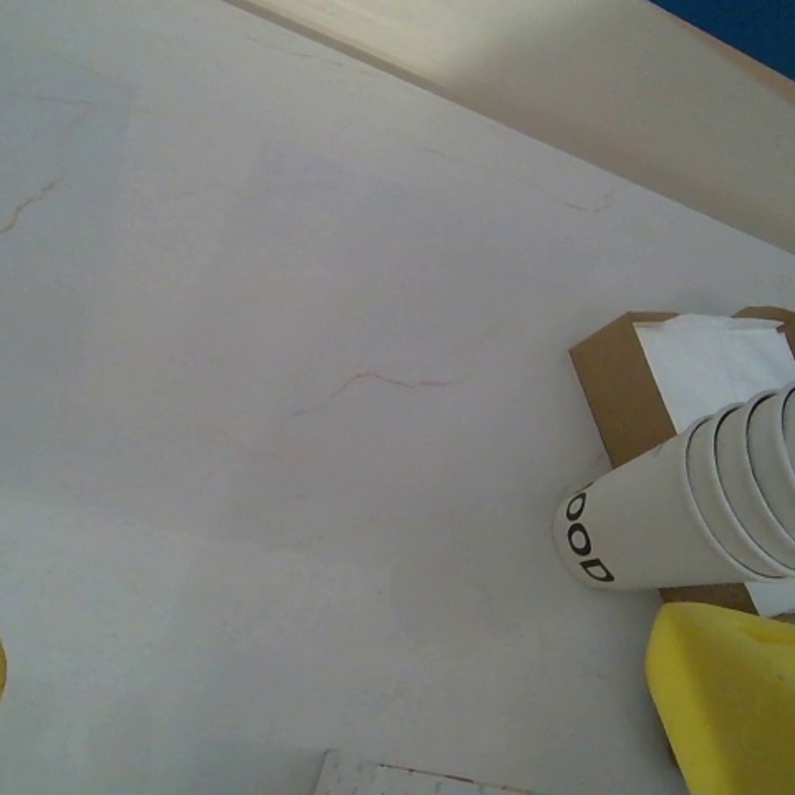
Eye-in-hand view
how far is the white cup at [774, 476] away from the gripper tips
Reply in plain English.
269mm from the fingertips.
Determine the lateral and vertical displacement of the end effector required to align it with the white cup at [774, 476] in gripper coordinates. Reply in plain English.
Move the gripper 195mm right and 79mm down.
